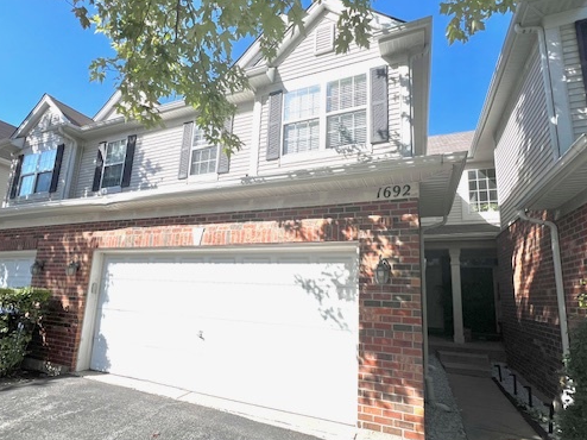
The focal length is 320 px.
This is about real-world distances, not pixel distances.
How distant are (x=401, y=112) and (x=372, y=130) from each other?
0.57m

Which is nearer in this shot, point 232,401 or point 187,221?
point 232,401

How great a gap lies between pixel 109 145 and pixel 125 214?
4573 mm

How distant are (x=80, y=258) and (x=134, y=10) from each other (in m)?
4.64

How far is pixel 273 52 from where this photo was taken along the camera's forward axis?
430cm

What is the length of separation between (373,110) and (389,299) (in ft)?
12.1

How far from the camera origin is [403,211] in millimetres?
4105

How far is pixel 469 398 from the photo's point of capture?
5.32 metres

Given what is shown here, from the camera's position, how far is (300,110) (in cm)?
680

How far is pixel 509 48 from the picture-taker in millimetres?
6712

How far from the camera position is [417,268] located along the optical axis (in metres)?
3.82

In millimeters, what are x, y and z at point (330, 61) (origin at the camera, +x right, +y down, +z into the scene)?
(759, -3197, 6779)

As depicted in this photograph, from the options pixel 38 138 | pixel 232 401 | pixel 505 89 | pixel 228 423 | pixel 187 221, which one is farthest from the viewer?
pixel 38 138

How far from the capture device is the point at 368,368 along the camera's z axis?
375 centimetres

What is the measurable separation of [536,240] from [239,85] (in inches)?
251

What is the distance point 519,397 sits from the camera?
5.48 meters

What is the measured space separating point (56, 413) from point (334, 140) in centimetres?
605

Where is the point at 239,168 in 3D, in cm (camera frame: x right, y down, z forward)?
(-125, -117, 747)

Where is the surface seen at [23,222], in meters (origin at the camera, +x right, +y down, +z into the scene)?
(-6.17, 0.09, 7.28)

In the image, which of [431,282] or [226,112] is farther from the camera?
[431,282]

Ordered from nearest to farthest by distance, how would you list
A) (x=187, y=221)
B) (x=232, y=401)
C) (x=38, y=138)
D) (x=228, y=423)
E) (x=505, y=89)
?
(x=228, y=423) < (x=232, y=401) < (x=187, y=221) < (x=505, y=89) < (x=38, y=138)

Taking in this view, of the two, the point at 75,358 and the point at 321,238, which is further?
the point at 75,358

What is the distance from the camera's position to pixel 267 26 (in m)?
3.00
